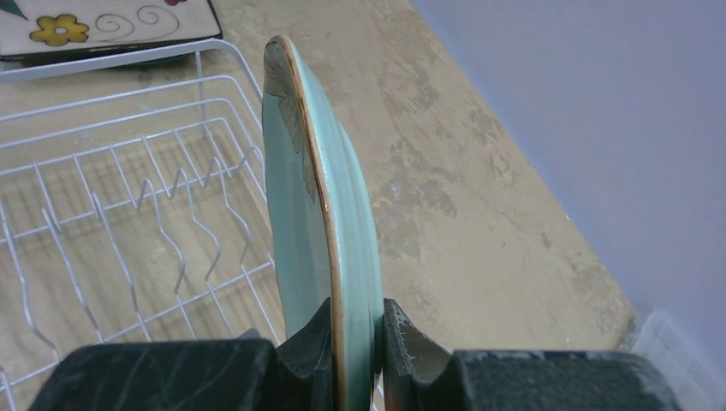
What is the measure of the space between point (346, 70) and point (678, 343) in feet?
1.93

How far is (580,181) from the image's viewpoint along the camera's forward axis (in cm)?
54.3

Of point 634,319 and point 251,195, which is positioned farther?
point 634,319

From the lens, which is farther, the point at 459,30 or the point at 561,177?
the point at 459,30

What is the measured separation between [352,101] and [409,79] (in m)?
0.11

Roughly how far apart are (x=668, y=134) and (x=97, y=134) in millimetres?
638

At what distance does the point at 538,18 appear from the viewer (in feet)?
1.64

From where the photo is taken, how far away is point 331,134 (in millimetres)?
102

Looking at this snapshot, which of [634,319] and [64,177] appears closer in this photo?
[64,177]

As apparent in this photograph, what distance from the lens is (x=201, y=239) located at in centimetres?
37.5

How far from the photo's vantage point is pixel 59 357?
301 mm

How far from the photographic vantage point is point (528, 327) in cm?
46.7

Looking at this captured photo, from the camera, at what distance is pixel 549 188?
57.5 cm

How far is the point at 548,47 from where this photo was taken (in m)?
0.50

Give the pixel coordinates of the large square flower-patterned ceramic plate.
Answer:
[103,21]

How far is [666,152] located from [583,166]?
101 mm

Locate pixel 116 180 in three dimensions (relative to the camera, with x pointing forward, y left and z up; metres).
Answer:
(0.368, 0.253, 0.030)

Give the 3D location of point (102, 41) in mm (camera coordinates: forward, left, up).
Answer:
(381, 278, 175)
